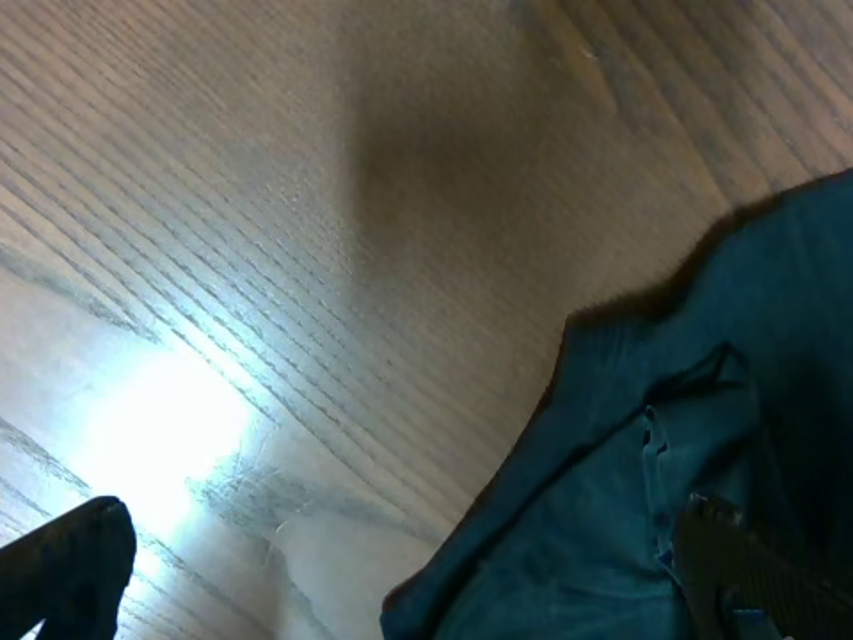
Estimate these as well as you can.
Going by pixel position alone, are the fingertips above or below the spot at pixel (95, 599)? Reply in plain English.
The fingertips appear above the spot at pixel (95, 599) in the shot.
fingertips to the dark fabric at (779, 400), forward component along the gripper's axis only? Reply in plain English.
The gripper's remaining advance to be level with the dark fabric at (779, 400) is 0.143m.
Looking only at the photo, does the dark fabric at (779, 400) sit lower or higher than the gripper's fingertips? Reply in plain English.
In the photo, the dark fabric at (779, 400) appears higher than the gripper's fingertips.
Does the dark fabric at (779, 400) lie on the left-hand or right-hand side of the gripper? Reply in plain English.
Relative to the gripper, the dark fabric at (779, 400) is on the right.
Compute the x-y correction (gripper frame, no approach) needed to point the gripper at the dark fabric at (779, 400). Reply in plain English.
To line the gripper up with the dark fabric at (779, 400) in its own frame, it should move 0.166m to the right and 0.072m down.
